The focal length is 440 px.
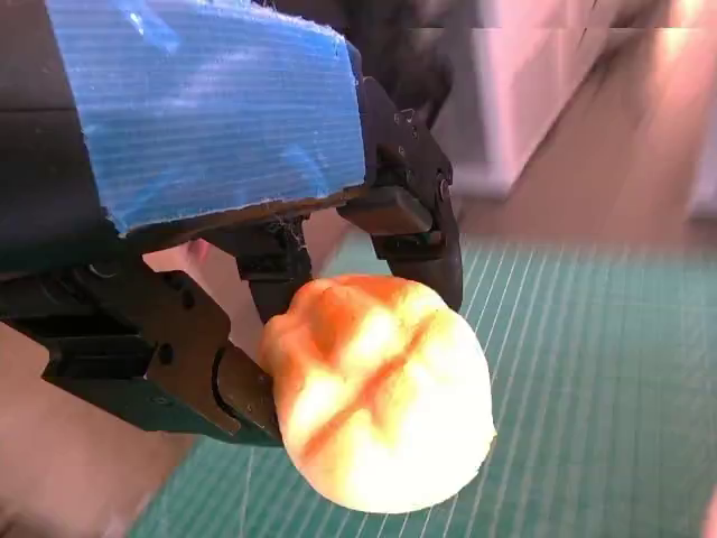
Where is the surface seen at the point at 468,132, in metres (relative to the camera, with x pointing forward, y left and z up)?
(1.343, -0.343, 0.426)

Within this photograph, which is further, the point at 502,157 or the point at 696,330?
the point at 502,157

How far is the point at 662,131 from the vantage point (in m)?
1.35

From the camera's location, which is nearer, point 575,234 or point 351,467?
point 351,467

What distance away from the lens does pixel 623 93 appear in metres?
1.60

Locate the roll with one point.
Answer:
[387, 402]

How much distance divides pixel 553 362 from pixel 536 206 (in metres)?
1.12

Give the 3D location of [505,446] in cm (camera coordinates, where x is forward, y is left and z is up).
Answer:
(21.9, -7.5, -8.8)

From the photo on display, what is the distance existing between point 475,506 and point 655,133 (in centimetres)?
154.1

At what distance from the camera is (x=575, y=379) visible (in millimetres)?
236

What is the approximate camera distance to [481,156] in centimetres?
138.3

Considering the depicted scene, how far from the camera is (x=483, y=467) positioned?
0.703 feet

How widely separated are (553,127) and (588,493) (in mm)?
1628

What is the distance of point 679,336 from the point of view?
23.6 cm

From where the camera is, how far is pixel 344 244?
393 millimetres

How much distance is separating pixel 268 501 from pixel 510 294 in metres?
0.20

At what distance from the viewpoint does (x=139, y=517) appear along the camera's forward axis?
0.25 meters

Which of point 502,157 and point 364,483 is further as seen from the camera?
point 502,157
